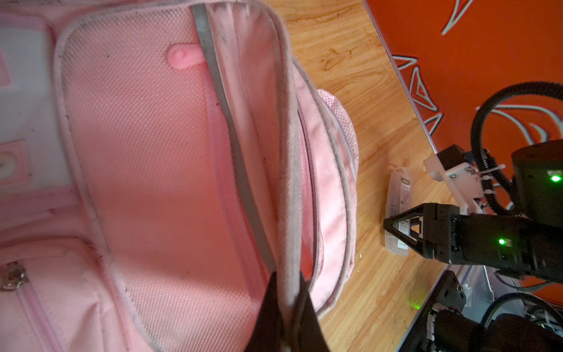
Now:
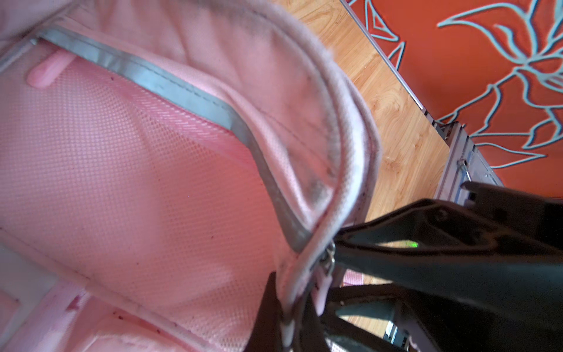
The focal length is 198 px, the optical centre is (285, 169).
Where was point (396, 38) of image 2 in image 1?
[435, 108]
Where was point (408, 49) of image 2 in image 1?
[443, 120]
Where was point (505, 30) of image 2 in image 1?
[540, 131]
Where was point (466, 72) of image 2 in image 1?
[496, 156]
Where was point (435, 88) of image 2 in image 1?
hidden
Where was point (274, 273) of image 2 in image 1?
moved
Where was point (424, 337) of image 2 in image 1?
out of view
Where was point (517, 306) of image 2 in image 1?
moved
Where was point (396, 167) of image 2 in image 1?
hidden
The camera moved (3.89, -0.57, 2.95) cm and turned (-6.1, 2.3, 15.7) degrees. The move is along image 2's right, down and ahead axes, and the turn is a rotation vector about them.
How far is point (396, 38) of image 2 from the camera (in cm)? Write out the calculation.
In image 1: (435, 108)
Lens distortion: small, but non-square pixels can throw off triangulation
Estimated depth ≈ 43.6 cm
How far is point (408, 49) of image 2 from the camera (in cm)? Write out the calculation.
In image 1: (443, 120)
Lens distortion: small, but non-square pixels can throw off triangulation
Estimated depth ≈ 43.7 cm
